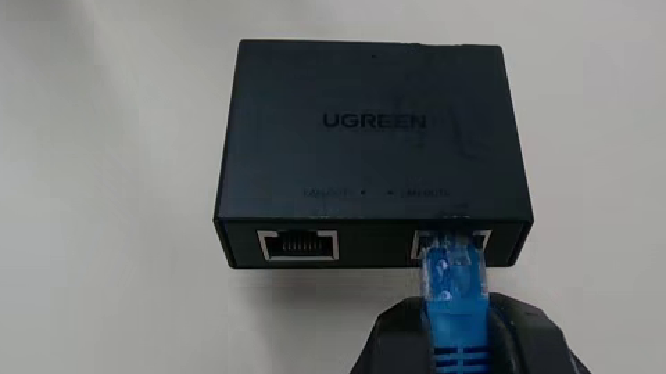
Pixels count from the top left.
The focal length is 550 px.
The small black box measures 5.5 cm across.
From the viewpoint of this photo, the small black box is 10.2 cm away.
